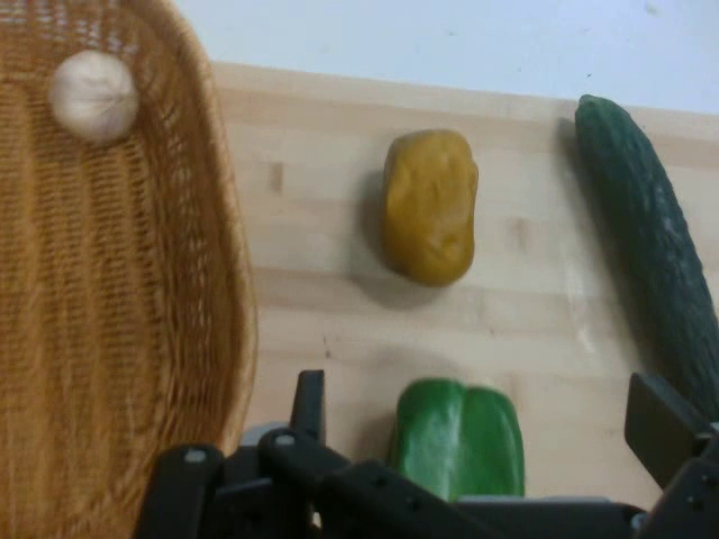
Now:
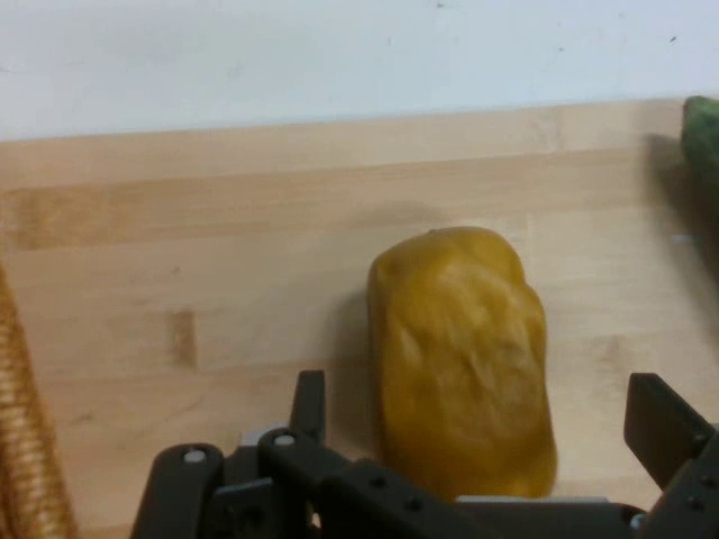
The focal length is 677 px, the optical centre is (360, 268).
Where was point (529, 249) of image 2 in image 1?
[480, 166]
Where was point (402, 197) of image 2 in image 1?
[412, 126]
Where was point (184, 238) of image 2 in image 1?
[284, 126]
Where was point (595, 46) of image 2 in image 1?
[538, 65]
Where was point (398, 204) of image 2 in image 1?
[409, 130]
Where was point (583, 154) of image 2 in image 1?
[520, 121]
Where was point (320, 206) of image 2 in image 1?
[364, 123]
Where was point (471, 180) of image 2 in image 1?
[453, 124]
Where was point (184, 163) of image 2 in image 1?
[289, 87]
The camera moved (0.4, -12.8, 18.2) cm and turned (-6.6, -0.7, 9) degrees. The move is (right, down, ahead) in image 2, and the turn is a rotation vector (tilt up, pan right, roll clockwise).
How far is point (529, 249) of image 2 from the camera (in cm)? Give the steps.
Same point in image 1: (480, 166)
Lens distortion: small
Corrected for the turn = (480, 166) rotated by (6.6, 0.7, -9) degrees = (468, 66)
Shift in y = 66 - 249 = -183 px
Pixels from centre = 66 - 268 = -202 px
Depth = (focal length * move down - pixels from centre * move ahead) / shift = (677 * (-12.8) - (-202) * 18.2) / (-183) = (-8665.6 - (-3676.4)) / (-183) = -4989.2 / (-183) = 27.3 cm
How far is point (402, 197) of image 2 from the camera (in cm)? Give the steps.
Same point in image 1: (412, 126)
Lens distortion: small
Corrected for the turn = (412, 126) rotated by (6.6, 0.7, -9) degrees = (392, 35)
Shift in y = 35 - 197 = -162 px
Pixels from centre = 35 - 268 = -233 px
Depth = (focal length * move down - pixels from centre * move ahead) / shift = (677 * (-12.8) - (-233) * 18.2) / (-162) = (-8665.6 - (-4240.6)) / (-162) = -4425 / (-162) = 27.3 cm
